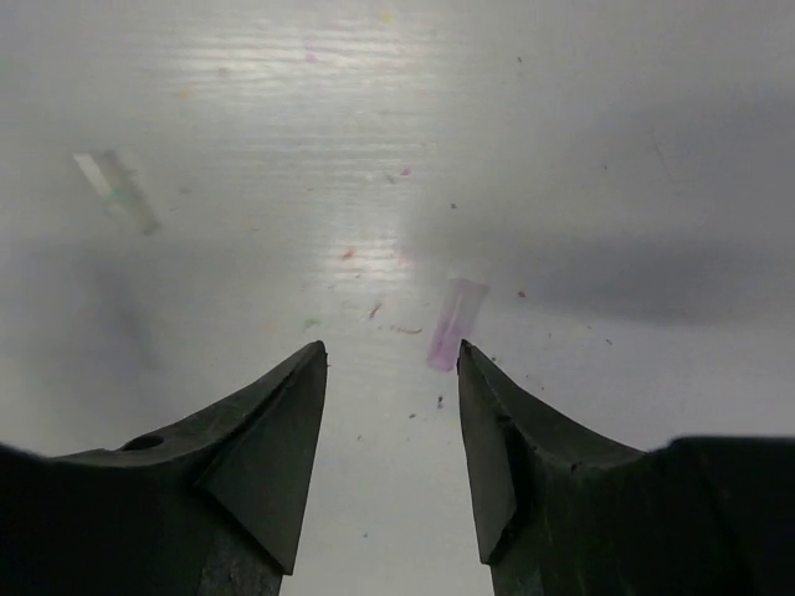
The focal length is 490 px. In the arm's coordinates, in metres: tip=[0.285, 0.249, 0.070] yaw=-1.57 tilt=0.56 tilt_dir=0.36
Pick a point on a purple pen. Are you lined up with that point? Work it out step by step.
Purple pen: at (465, 294)
Where the gripper would land: (427, 291)
Offset right in the image ≈ 0.016 m
Offset up in the image ≈ -0.001 m
Image right, in the arm's axes = (cos(yaw), sin(yaw)) = (cos(-1.57), sin(-1.57)) = (0.001, -1.000)
Image up, in the arm's axes = (-sin(yaw), cos(yaw)) = (1.000, 0.001)
Move = offset right · image right + offset up · image up = 0.016 · (0.001, -1.000) + (-0.001) · (1.000, 0.001) = (-0.001, -0.016) m
New position = tip + move = (0.285, 0.249) + (-0.001, -0.016) = (0.284, 0.233) m
Distance to move = √((-0.001)² + (-0.016)²) = 0.016 m
Lined up (within 0.02 m)? 0.016 < 0.02, so yes
